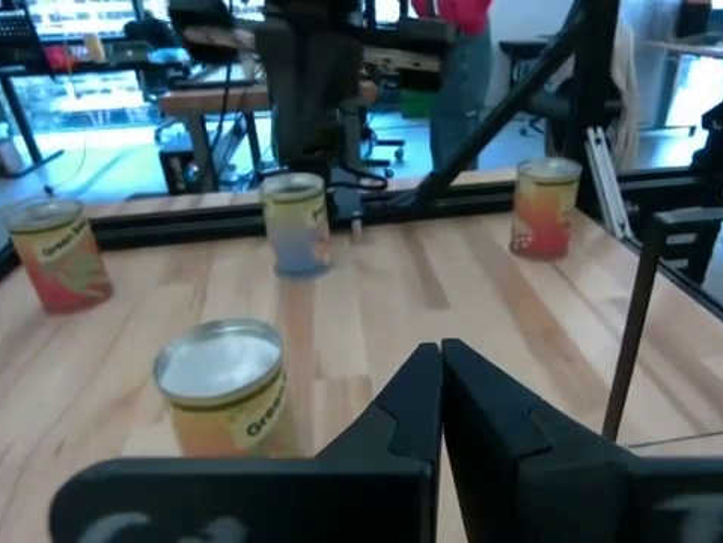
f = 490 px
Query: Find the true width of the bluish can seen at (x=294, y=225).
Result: roughly 64mm
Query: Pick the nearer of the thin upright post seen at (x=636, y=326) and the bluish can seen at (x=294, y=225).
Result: the thin upright post
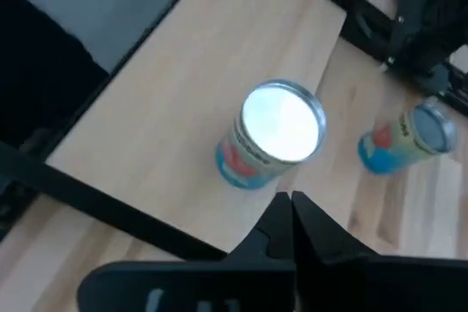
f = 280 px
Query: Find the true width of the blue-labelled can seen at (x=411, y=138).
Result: roughly 55mm
